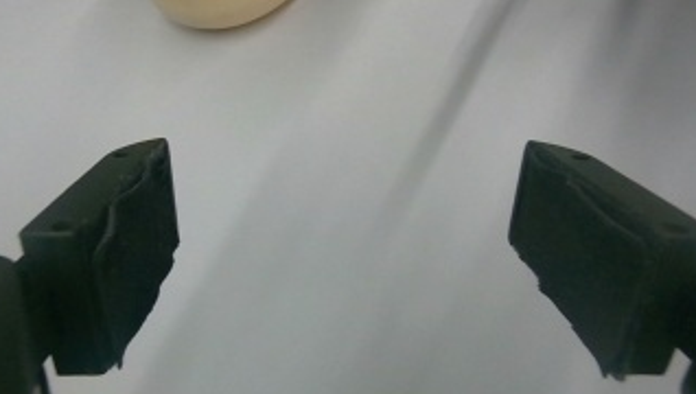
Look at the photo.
I'd like to know which is nearer the camera: pixel [421, 5] or pixel [519, 141].
1. pixel [421, 5]
2. pixel [519, 141]

2

Can you tell how far pixel [655, 49] is from the camera?
1. 0.047 meters
2. 0.435 meters
3. 0.099 meters
4. 0.207 meters

4

Please tell me the depth of pixel [543, 93] as seen from the camera.
1. 0.132 meters
2. 0.209 meters

2

What is the Euclidean distance between pixel [421, 5] and pixel [655, 49]?
1. 0.401 meters
2. 0.204 meters
3. 0.104 meters

3

How far apart are pixel [198, 198] and pixel [484, 60] in real space, point to point?
1. 0.247 meters
2. 0.148 meters

2

